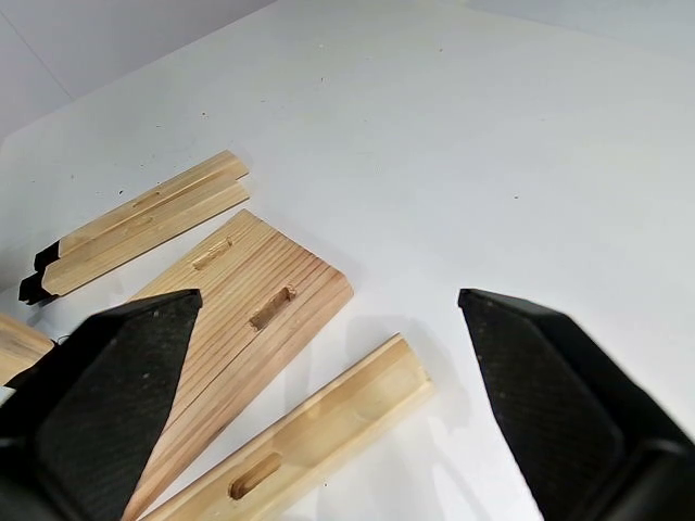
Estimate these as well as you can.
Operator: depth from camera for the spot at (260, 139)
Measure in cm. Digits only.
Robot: 40.7
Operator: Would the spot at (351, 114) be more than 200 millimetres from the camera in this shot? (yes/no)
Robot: Yes
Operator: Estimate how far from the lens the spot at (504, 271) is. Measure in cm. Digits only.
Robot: 22.1
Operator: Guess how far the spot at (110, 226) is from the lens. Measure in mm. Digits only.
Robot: 342
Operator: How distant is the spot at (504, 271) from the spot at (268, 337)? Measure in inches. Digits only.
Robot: 6.4
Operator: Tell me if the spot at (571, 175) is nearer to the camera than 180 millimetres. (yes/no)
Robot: No
